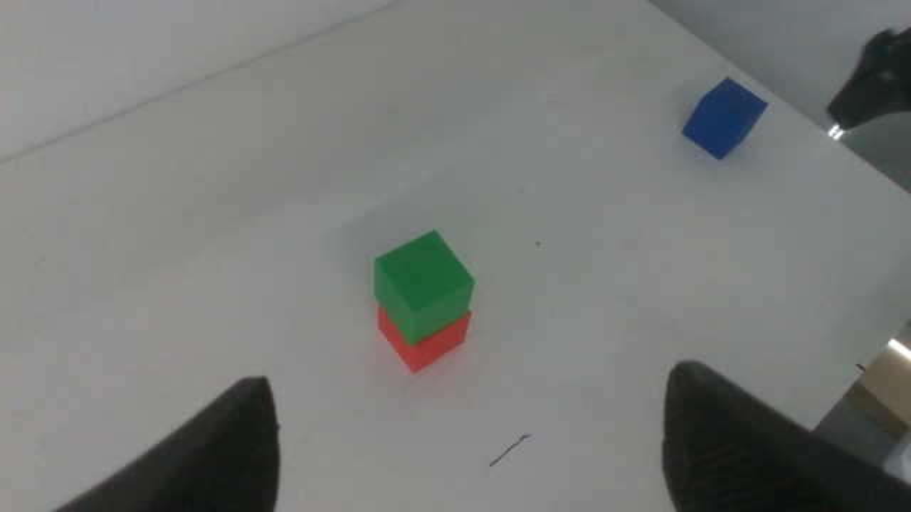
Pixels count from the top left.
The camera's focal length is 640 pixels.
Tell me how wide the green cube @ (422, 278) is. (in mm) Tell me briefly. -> My estimate is 65 mm.
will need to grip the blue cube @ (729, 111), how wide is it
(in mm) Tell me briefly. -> Approximately 56 mm.
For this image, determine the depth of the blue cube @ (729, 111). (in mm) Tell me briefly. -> It's about 640 mm away.
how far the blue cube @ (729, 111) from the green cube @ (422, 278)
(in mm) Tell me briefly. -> I get 389 mm.
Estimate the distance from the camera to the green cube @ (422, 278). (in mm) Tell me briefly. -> It's about 439 mm away.
